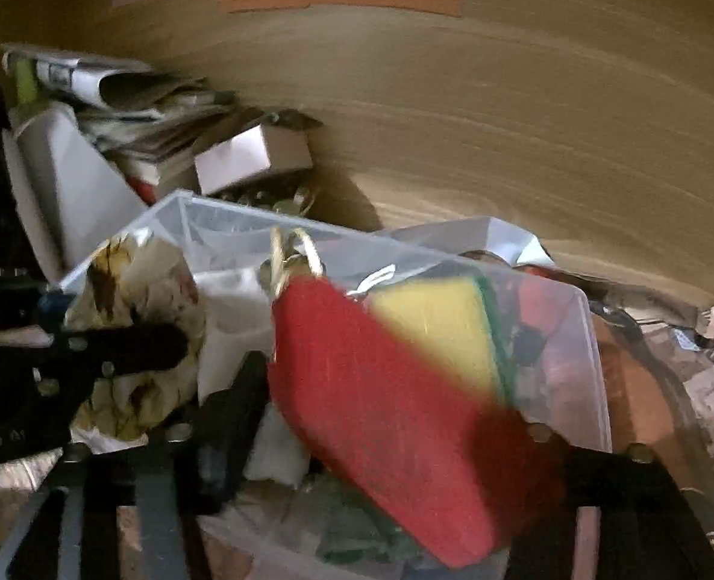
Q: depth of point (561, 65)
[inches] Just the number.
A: 7.5
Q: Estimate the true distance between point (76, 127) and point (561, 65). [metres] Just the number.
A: 0.368
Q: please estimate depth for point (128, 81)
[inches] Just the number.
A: 9.3
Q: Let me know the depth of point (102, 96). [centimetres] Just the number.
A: 20.8
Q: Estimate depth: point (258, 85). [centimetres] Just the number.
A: 28.7
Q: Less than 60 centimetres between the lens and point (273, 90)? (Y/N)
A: Y
